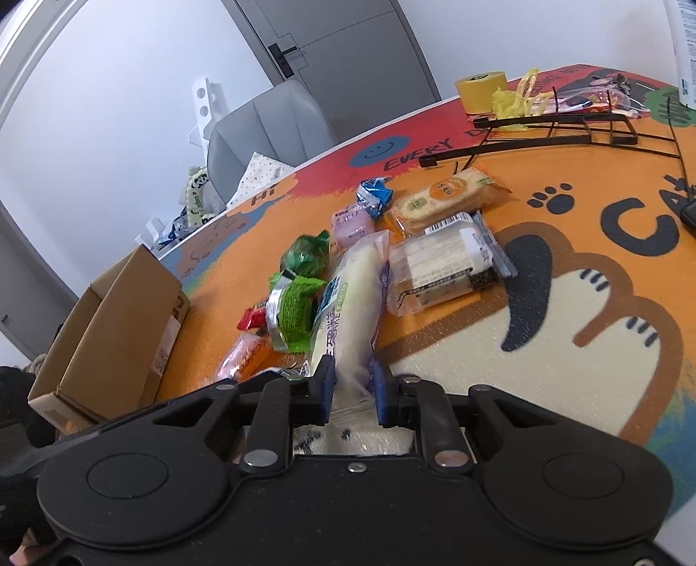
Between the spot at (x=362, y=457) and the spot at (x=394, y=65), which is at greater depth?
spot at (x=394, y=65)
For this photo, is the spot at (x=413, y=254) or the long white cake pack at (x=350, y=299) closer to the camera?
long white cake pack at (x=350, y=299)
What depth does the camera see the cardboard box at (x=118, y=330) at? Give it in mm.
248
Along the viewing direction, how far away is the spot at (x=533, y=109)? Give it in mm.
315
